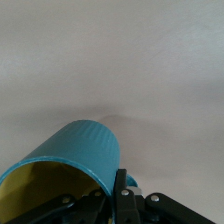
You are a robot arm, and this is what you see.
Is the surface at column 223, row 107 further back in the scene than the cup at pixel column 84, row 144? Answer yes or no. Yes.
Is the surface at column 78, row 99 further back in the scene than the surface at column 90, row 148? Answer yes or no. Yes.
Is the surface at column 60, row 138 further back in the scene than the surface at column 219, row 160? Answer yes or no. No.
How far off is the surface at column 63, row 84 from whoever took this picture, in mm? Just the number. 261
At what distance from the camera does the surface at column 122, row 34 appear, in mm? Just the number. 239
